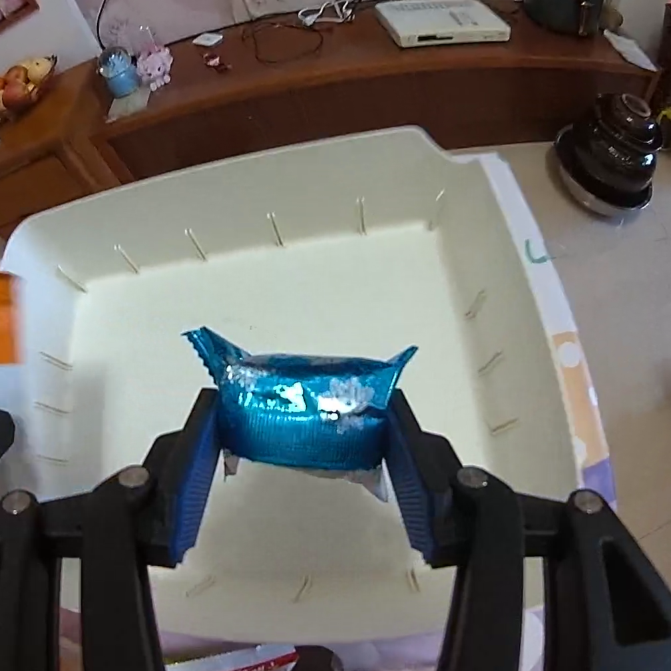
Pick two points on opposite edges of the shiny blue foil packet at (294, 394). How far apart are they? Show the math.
Physical size ~ 3.1 cm
Edges: (288, 466), (298, 355)
Apparent size = sqrt((298 - 288)**2 + (466 - 355)**2) = 111 px
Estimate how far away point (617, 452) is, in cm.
70.1
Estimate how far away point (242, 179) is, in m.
0.238
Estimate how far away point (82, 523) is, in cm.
6.0
